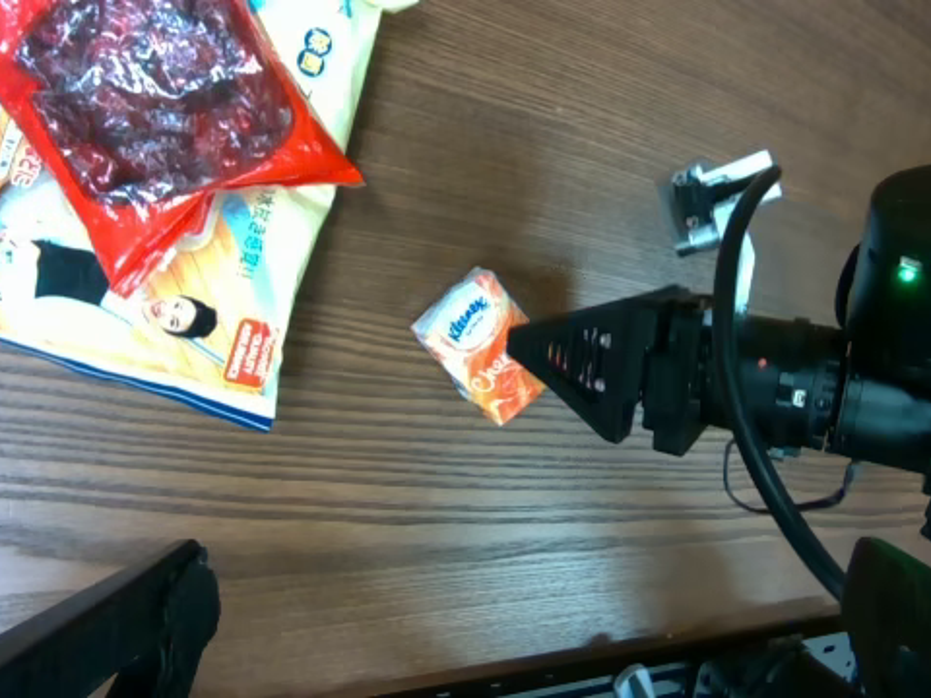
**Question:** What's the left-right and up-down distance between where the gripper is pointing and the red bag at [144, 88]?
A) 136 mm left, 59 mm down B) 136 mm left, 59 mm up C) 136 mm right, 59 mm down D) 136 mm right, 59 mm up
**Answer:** B

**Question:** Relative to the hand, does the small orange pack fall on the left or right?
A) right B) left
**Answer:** B

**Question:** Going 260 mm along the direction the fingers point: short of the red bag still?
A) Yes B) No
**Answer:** B

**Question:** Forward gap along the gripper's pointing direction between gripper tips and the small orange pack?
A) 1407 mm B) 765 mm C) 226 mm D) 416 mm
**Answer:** C

